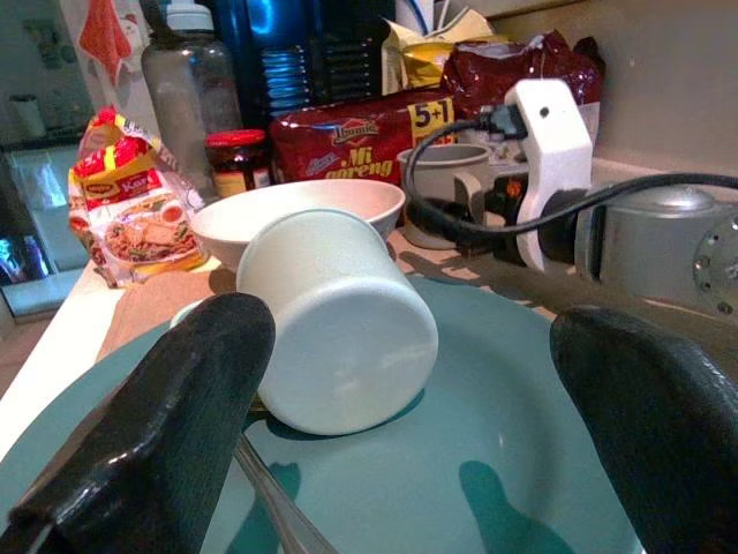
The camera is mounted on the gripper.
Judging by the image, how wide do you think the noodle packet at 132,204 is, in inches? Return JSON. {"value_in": 4}
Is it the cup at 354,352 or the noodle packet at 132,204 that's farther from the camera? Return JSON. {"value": "noodle packet"}
